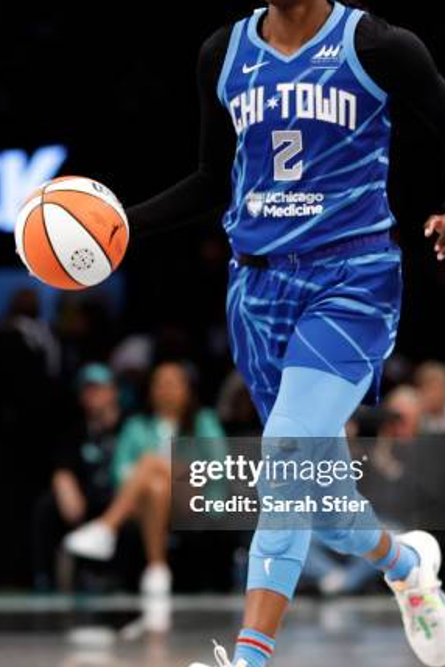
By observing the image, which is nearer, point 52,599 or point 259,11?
point 259,11

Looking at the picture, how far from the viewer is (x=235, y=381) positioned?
66.8 feet

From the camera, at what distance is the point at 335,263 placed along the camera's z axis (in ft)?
29.5

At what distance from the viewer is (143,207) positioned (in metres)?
9.70

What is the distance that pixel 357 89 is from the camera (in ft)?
29.4

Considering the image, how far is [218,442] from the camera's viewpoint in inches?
596

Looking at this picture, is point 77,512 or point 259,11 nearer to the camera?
point 259,11

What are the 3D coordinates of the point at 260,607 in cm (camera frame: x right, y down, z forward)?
(9, 62, 864)

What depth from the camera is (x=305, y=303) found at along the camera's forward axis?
9.07 metres

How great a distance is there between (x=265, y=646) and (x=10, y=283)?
19.1 m

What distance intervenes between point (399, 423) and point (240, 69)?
417 inches

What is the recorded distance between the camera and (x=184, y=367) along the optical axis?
19955mm

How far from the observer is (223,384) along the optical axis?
22.3m

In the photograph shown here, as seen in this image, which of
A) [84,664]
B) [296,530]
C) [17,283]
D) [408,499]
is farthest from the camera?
[17,283]

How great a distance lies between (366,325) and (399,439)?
1062 centimetres

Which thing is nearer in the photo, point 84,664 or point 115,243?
point 115,243

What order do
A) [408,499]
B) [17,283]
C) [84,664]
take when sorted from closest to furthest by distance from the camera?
[84,664] → [408,499] → [17,283]

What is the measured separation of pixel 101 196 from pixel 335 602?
11.2m

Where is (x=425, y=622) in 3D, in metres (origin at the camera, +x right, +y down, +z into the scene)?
(0.55, 0.79, 10.35)

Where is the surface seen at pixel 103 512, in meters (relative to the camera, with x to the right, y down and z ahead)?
(-0.64, 0.96, 20.43)

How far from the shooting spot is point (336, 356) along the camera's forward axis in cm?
889

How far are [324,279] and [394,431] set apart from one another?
35.0ft

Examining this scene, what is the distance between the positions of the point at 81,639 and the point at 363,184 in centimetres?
683
